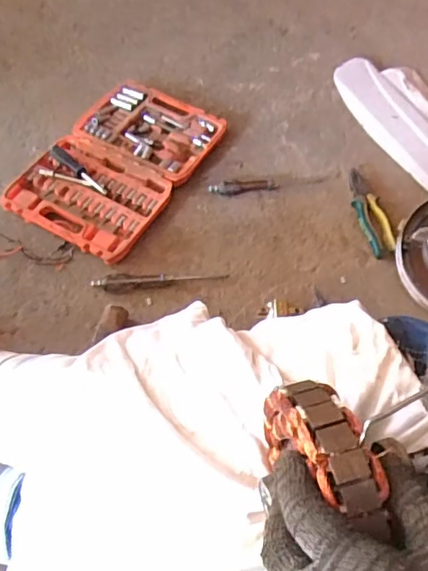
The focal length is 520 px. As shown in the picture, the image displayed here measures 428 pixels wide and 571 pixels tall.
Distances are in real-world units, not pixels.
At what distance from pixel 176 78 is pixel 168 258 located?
1.392 feet

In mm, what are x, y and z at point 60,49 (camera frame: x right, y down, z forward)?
(-327, -502, 1088)

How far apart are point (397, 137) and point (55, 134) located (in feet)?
2.178

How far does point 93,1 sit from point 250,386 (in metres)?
1.076

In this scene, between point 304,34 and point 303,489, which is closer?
point 303,489

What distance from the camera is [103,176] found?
88.5 cm

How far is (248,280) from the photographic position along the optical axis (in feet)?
2.747

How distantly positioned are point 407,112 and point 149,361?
0.850 meters

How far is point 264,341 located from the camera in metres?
0.436

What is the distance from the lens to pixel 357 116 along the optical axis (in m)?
1.048

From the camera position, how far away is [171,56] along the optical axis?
1068mm

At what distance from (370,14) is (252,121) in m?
0.451

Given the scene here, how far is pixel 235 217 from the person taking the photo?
0.897m

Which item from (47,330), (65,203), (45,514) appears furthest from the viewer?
(65,203)

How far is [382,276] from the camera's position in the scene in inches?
33.91

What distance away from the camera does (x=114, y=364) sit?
0.438 meters

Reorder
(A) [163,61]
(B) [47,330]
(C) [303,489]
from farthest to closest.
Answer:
1. (A) [163,61]
2. (B) [47,330]
3. (C) [303,489]

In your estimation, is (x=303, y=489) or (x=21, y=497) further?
(x=21, y=497)

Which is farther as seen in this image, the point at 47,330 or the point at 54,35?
the point at 54,35

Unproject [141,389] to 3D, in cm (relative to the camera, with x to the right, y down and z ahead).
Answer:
(-5.9, 8.4, 42.1)

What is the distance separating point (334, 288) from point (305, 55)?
55.9cm

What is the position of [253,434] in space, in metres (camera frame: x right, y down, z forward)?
(0.030, 0.113, 0.394)

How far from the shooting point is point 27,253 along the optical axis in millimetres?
823
